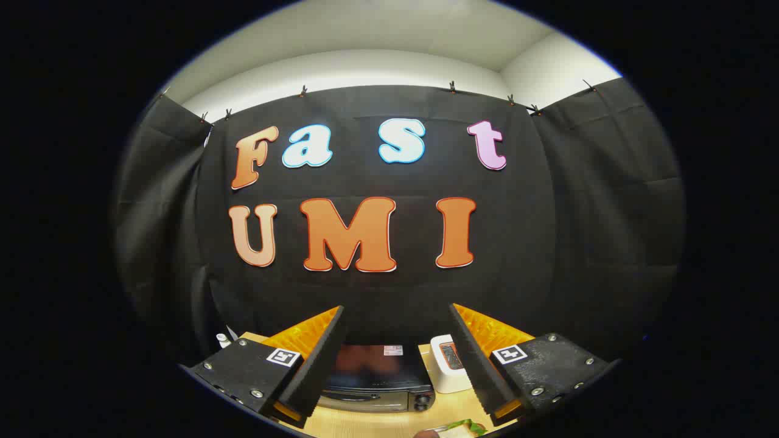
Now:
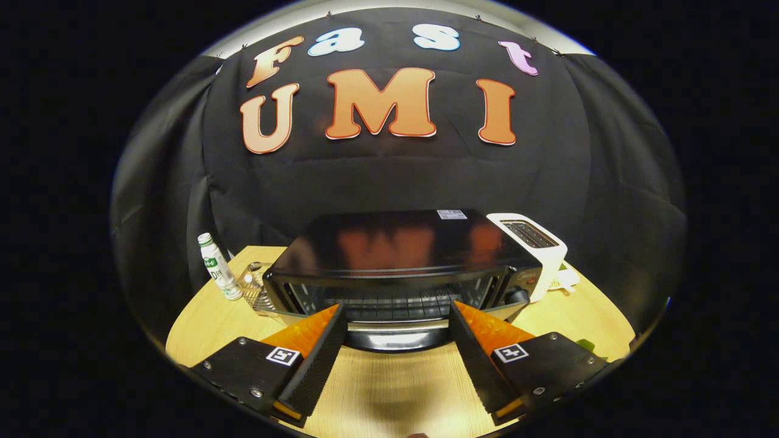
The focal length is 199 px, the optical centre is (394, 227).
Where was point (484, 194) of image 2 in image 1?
[443, 310]
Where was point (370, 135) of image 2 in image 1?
[341, 270]
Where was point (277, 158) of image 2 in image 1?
[266, 271]
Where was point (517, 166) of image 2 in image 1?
[475, 281]
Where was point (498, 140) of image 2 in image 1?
[455, 263]
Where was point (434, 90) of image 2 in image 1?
[395, 223]
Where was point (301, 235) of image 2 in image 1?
hidden
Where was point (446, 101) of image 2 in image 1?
[406, 231]
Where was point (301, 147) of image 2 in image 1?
[285, 269]
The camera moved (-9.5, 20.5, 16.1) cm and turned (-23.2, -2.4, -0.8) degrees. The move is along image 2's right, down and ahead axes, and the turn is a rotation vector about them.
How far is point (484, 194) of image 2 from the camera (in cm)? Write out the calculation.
Match in image 1: (443, 310)
Lens distortion: too large to triangulate
Depth ≈ 64.8 cm
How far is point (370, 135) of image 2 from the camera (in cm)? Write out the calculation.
Match in image 1: (341, 270)
Lens distortion: too large to triangulate
Depth ≈ 55.8 cm
